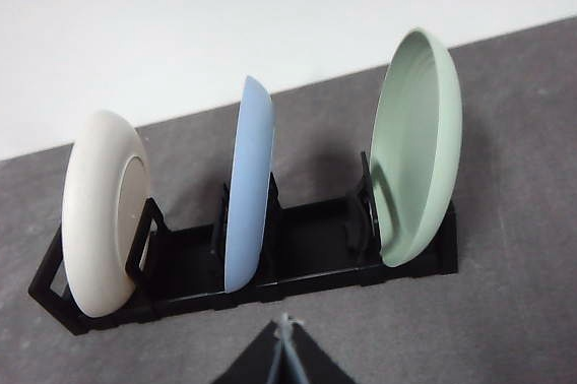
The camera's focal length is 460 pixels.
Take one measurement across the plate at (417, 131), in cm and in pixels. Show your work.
Real span ≈ 17.7 cm
Edge pixels: (400, 263), (430, 35)
Apparent span = √((430 - 400)² + (263 - 35)²) = 230 px
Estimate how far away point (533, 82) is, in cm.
58.2
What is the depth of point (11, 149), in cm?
82.9
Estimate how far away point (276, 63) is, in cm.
71.2
